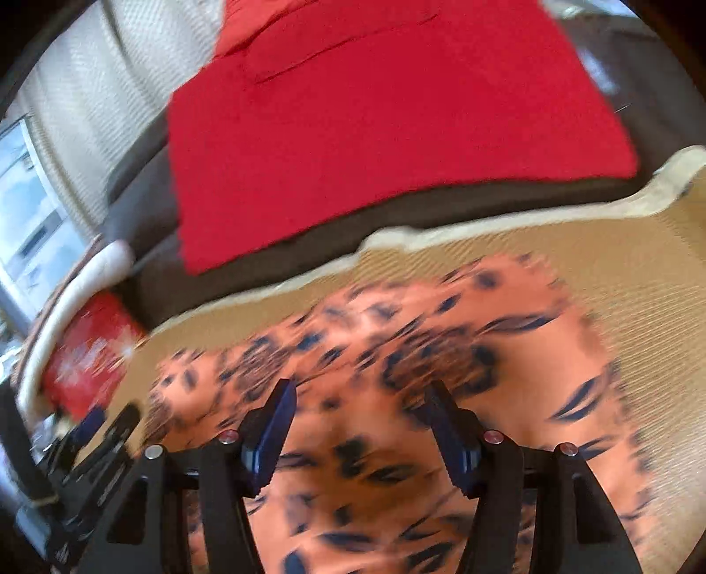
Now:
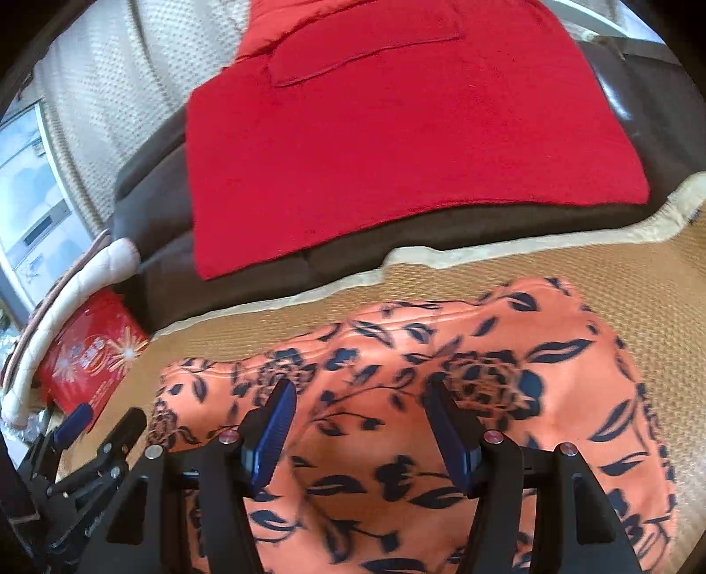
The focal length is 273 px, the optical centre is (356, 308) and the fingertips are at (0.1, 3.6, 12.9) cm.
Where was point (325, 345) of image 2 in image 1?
[299, 329]
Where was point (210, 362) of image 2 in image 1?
[198, 352]
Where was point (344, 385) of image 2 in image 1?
[312, 366]
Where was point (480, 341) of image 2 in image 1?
[441, 320]
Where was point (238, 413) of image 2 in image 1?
[222, 399]
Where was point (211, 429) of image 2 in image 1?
[199, 415]
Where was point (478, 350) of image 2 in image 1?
[438, 328]
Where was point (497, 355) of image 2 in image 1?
[456, 332]
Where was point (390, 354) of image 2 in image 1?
[356, 335]
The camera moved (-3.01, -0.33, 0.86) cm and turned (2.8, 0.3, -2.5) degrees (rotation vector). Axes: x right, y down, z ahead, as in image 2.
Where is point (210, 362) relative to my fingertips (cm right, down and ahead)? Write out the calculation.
In image 1: (198, 352)
Lens distortion: too large to triangulate
Depth ≈ 29.7 cm
Right of the camera ≈ -17.9 cm
Down from the camera ≈ 6.6 cm
From the fingertips = (right, down, depth) − fingertips = (-17.9, 6.6, 29.7) − (0.1, 3.6, 12.9) = (-18.0, 3.0, 16.8) cm
Between the fingers? no
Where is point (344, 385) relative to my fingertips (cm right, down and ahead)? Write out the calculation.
In image 1: (312, 366)
Lens distortion: small
With the camera's turn undone = (312, 366) rotated by (-2.8, -0.3, 2.5) degrees = (307, 378)
Parallax in x = 307 − 344 = -37 px
Pixels from centre = 307 − 356 = -49 px
Depth = (focal length × move right − pixels from centre × move ahead) ÷ parallax = (273 × (-3.01) − (-49) × 0.86) ÷ (-37) = (-821.73 − (-42.14)) ÷ (-37) = -779.59 ÷ (-37) = 21.1 cm
Right of the camera ≈ -0.9 cm
Down from the camera ≈ 6.1 cm
From the fingertips = (right, down, depth) − fingertips = (-0.9, 6.1, 21.1) − (0.1, 3.6, 12.9) = (-1.0, 2.5, 8.2) cm
Between the fingers? no
